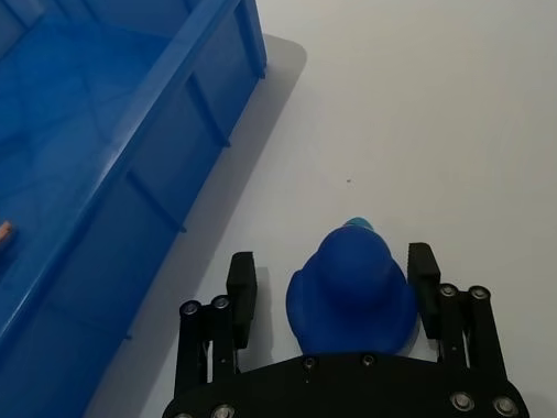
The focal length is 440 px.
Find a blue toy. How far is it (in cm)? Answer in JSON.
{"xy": [352, 300], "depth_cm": 13.9}
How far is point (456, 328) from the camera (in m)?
0.14
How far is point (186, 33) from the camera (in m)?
0.16
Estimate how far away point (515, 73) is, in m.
0.23
